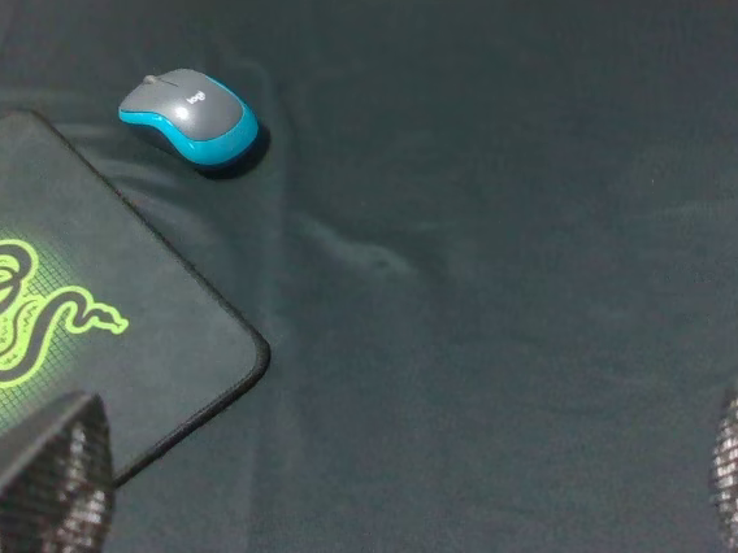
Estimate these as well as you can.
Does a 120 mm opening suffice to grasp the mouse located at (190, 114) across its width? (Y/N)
Y
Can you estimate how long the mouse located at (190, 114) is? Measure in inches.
The estimate for the length of the mouse located at (190, 114) is 3.2 in.
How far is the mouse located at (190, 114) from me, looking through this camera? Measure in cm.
Along the camera's viewing axis, the mouse located at (190, 114) is 46.5 cm out.
